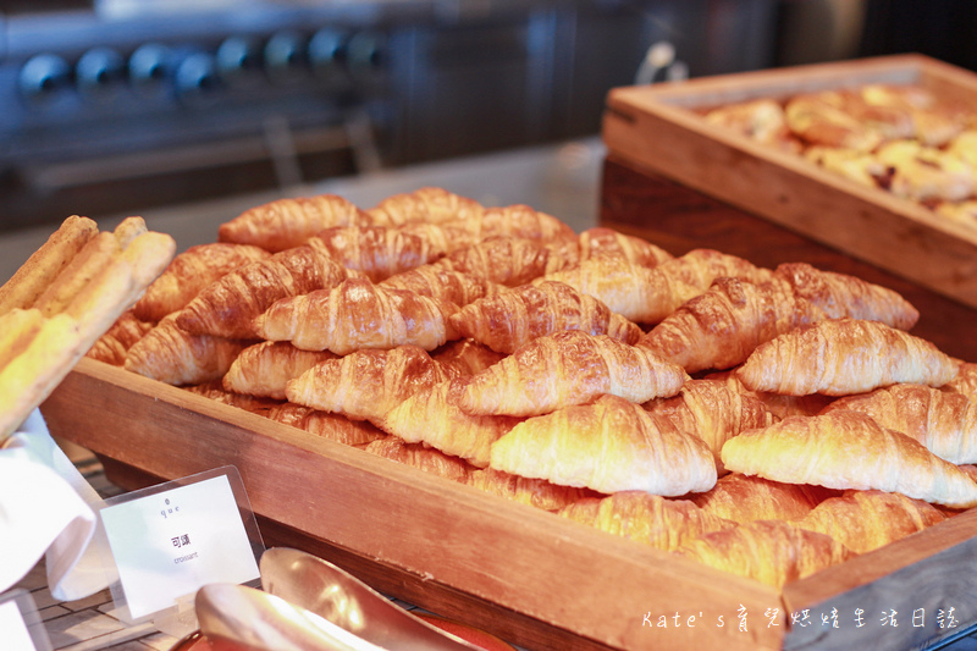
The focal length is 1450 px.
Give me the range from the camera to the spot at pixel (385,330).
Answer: The depth is 33.6 inches.
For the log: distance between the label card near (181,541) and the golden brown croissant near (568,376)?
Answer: About 8.9 inches.
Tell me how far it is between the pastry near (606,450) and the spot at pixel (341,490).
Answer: Around 5.7 inches.
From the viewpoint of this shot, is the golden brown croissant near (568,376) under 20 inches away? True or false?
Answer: false
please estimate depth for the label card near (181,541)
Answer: About 30.3 inches from the camera.
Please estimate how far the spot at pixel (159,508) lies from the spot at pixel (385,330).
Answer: 6.7 inches or so.
